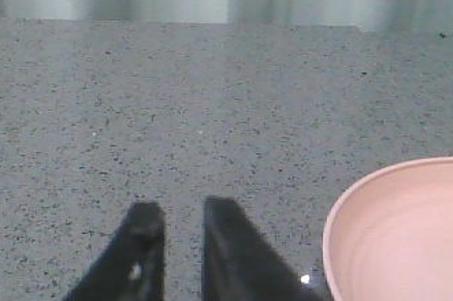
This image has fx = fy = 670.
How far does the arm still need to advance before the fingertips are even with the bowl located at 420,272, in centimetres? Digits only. 19.2
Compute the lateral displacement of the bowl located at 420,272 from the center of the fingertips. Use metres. right by 0.126
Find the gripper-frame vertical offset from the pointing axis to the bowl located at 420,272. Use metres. down by 0.137
